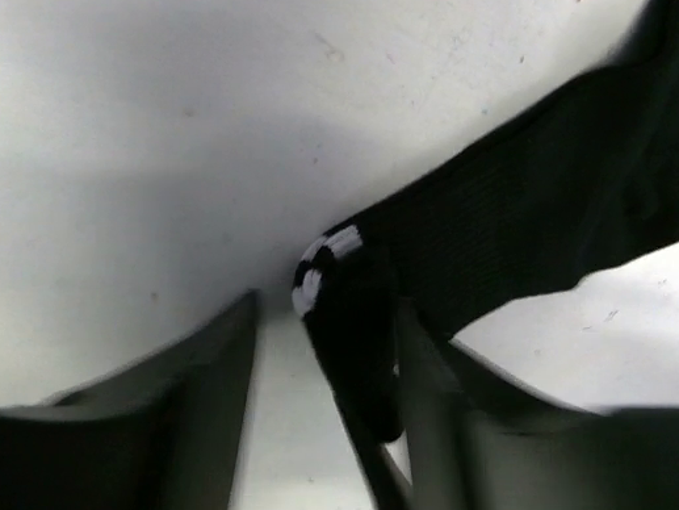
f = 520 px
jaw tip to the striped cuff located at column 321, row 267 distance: 1.2 centimetres
